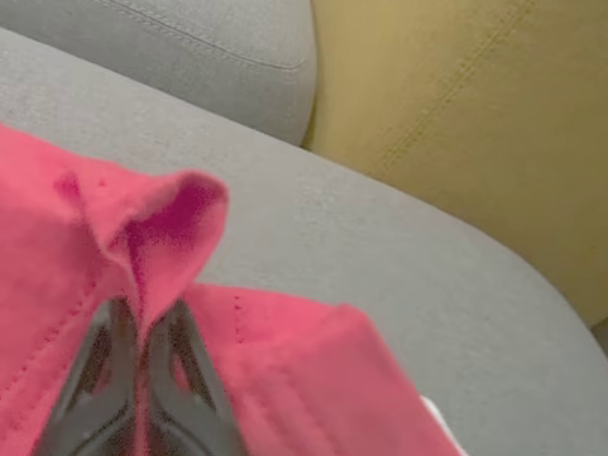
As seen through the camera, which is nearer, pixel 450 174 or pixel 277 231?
pixel 277 231

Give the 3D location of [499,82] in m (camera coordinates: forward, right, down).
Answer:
(0.480, 0.128, -0.098)

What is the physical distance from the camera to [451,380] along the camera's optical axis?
0.926 feet

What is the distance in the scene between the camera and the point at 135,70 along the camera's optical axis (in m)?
0.482

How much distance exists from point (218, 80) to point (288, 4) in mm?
147

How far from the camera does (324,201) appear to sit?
34.1 cm

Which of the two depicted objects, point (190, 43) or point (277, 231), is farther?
point (190, 43)

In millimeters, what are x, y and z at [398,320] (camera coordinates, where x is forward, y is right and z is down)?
(293, 40, 41)

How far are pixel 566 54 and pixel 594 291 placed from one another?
9.43 inches

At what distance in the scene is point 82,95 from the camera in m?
0.298

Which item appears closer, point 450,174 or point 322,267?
point 322,267

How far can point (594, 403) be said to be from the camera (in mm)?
344

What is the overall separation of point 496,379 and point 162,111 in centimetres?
20.6

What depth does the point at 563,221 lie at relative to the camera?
55.1 cm

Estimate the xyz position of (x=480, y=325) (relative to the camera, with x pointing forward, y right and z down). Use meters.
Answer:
(0.333, 0.083, 0.048)

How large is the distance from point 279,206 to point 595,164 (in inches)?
11.72

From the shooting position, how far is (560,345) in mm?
369

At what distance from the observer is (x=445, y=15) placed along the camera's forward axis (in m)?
0.501

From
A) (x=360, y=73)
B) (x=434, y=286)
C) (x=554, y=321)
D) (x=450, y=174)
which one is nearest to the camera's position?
(x=434, y=286)

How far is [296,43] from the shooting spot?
57.4cm

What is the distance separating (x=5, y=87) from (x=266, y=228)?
0.135 meters

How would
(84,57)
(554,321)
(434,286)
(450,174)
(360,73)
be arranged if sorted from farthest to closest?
1. (360,73)
2. (450,174)
3. (84,57)
4. (554,321)
5. (434,286)

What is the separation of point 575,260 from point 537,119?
0.495 feet
